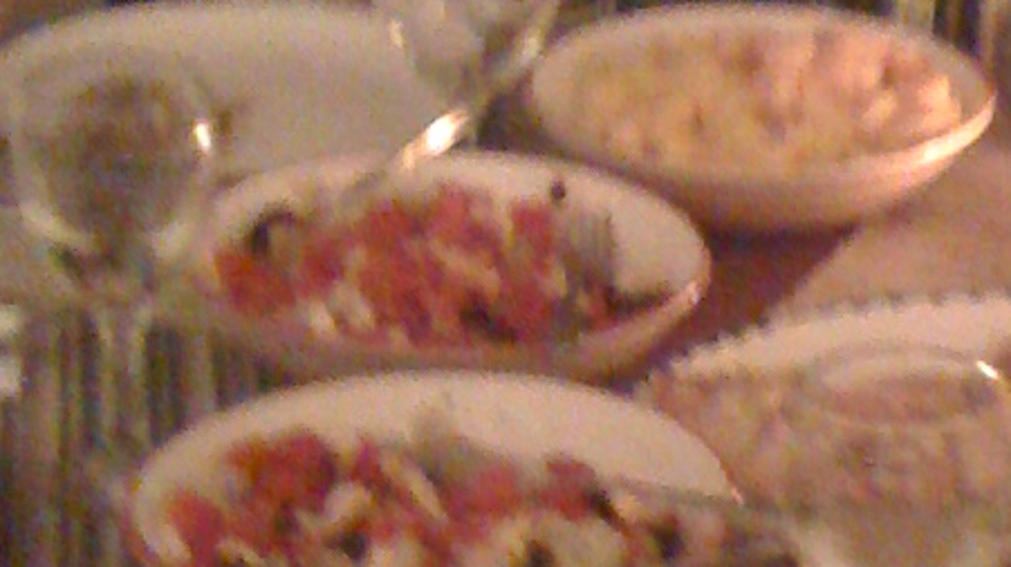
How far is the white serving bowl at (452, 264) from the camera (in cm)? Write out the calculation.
Endpoints: (198, 264), (709, 270)
True size ≈ 23.6 cm
Apparent size = √((709 - 198)² + (270 - 264)²) = 511 px
Focal length ≈ 3200 px
Depth = focal length · true size / apparent size = 3200 · 23.6 / 511 = 147.8 cm
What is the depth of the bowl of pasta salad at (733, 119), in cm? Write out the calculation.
Endpoints: (526, 110), (993, 110)
True size ≈ 23.9 cm
Apparent size = 993 - 526 = 467 px
Depth = focal length · true size / apparent size = 3200 · 23.9 / 467 = 163.8 cm
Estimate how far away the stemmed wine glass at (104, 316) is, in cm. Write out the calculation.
Endpoints: (90, 64), (90, 525)
True size ≈ 18.7 cm
Apparent size = 525 - 64 = 461 px
Depth = focal length · true size / apparent size = 3200 · 18.7 / 461 = 129.8 cm
